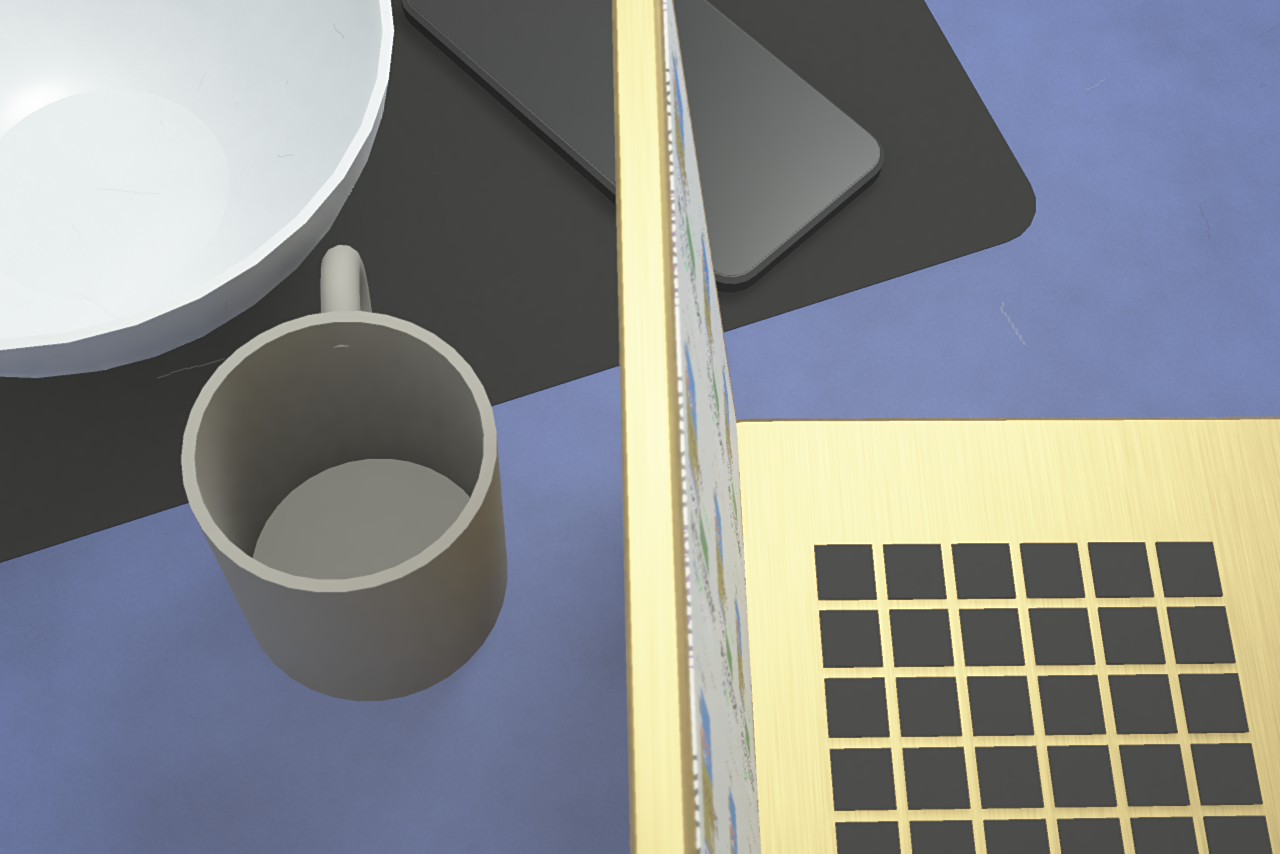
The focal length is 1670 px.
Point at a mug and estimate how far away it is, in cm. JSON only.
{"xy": [352, 494], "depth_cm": 46.9}
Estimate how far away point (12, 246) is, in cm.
50.1
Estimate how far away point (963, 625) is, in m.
0.450
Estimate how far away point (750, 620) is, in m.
0.449
